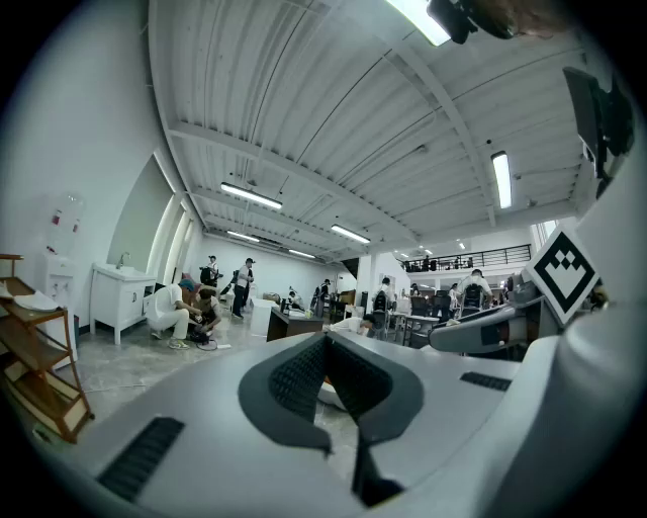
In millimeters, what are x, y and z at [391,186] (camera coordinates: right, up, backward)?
(1120, 1158, -2247)

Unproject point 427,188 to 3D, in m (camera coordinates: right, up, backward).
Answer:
(1.691, 1.121, -2.088)

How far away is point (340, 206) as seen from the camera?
123.61 inches

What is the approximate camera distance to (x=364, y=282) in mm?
4992

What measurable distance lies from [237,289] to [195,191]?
2663 mm

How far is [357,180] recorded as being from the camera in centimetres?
227.5

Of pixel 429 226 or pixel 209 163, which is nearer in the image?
pixel 209 163

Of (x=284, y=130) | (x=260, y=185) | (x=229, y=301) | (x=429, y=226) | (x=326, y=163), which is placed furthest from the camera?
(x=229, y=301)

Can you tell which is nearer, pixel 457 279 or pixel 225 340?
pixel 225 340

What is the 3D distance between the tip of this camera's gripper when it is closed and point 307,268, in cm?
550.8

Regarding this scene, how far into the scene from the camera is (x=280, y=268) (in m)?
5.16

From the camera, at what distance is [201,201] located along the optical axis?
3.48 meters

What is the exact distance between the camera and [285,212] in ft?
12.18

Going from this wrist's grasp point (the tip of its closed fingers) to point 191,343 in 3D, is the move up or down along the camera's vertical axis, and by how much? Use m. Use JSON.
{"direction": "down", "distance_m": 1.160}

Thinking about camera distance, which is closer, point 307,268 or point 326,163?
point 326,163

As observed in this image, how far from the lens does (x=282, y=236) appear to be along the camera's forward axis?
5.25m

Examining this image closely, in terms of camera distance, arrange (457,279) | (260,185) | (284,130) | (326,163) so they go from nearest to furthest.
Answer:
(284,130)
(326,163)
(260,185)
(457,279)

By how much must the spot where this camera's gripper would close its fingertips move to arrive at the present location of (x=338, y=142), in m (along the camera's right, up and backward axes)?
(0.181, 1.502, -1.540)

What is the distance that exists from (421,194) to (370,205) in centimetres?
93.4

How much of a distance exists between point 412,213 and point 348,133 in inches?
84.46

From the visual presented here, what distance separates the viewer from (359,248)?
492.5 centimetres

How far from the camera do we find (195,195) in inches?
109.76

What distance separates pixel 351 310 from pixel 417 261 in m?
2.94

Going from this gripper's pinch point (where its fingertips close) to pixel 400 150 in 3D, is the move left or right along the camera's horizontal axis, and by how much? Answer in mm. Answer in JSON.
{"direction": "right", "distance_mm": 972}

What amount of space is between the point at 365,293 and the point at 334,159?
163.25 inches

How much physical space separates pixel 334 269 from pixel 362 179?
4.13 meters

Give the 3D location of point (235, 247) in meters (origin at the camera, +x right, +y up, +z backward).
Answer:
(-3.083, 0.355, -4.929)
